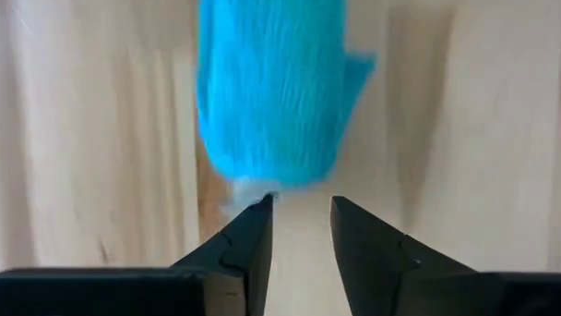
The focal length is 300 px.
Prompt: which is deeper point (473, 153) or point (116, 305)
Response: Point (473, 153)

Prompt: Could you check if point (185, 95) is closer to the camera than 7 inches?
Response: Yes

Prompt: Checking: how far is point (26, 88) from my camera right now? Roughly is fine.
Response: 5 inches

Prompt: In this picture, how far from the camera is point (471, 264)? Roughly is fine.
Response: 6 inches

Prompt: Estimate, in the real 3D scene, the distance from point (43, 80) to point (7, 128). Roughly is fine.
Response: 1 inch

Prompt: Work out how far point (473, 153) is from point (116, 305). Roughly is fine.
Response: 6 inches

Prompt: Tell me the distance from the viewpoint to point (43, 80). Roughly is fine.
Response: 5 inches

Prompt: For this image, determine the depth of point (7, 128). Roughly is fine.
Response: 5 inches

